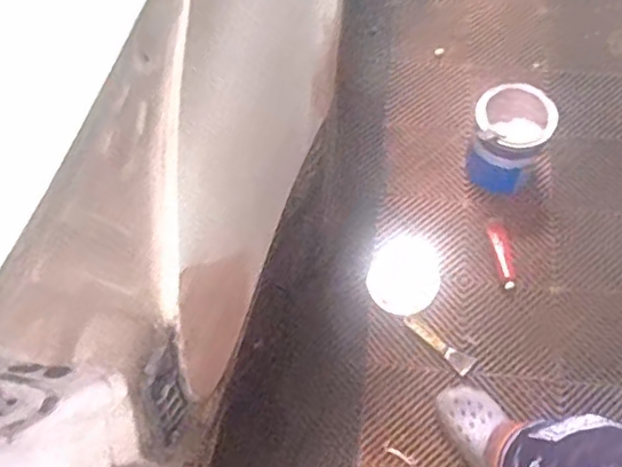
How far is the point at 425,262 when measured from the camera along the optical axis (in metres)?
1.469

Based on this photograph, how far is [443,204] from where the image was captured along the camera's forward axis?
1.543 m

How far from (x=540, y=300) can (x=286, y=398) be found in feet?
1.951

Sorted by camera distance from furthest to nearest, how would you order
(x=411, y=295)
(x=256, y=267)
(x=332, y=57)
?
1. (x=411, y=295)
2. (x=332, y=57)
3. (x=256, y=267)

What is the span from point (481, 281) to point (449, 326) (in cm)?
13.3

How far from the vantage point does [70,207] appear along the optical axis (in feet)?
1.590

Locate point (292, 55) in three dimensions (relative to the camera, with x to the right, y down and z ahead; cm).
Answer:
(-2.4, -22.5, 83.5)

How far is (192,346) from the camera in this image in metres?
0.607

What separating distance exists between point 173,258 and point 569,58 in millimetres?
1457

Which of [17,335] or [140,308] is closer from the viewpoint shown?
[17,335]

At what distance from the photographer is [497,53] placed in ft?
5.693

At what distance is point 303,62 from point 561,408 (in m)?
0.910

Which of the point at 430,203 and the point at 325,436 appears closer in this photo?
the point at 325,436

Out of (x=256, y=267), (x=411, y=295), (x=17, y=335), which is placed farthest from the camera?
(x=411, y=295)

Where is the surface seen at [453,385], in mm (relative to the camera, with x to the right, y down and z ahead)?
(291, 310, 1336)

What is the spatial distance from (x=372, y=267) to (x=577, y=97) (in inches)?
27.82

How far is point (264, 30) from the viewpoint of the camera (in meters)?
0.793

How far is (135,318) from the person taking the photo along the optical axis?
1.824 feet

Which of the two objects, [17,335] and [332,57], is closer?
[17,335]

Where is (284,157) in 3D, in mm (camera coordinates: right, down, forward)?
(-34, -96, 837)

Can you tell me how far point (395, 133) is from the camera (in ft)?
5.250

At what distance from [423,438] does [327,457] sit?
196mm

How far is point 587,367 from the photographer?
136.4 cm
